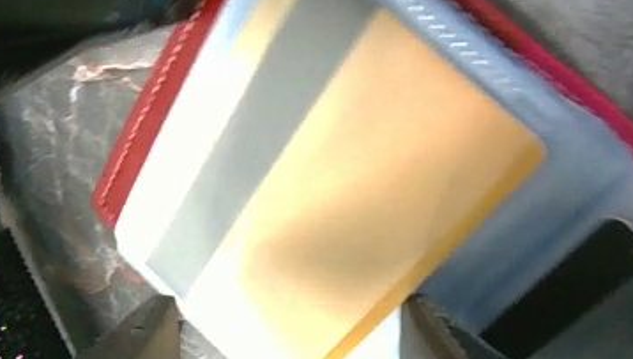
What is the range offset of the surface at (363,347) behind the surface at (32,32)? Use centimetres. Answer: 3.0 cm
camera to the gold credit card at pixel (382,186) distance pls
Use centimetres. Answer: 13.7 cm
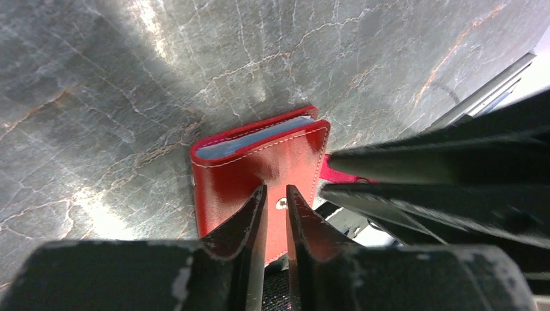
What is the range offset of the surface at (471,181) behind the surface at (333,297)? Use centimetres. Answer: 7.8 cm
camera to the surface at (203,224) distance pls
Use centimetres. Answer: 13.9 cm
